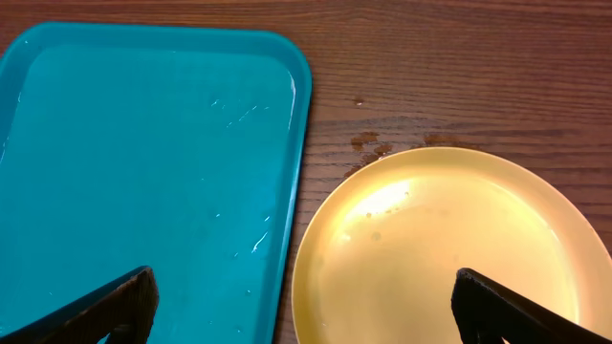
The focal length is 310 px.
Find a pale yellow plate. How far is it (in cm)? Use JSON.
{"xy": [449, 249], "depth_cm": 20.9}
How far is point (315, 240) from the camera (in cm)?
21.0
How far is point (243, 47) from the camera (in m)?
0.26
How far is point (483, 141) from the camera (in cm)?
22.1
